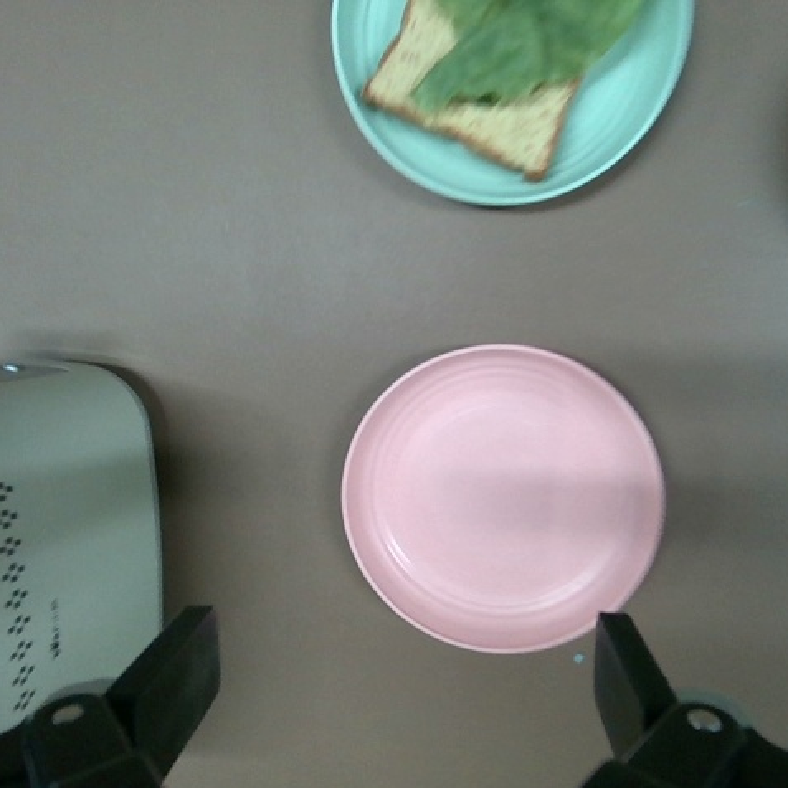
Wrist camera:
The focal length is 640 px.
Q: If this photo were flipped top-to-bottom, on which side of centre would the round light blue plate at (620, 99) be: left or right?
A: Right.
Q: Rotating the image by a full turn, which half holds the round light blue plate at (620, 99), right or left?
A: Right.
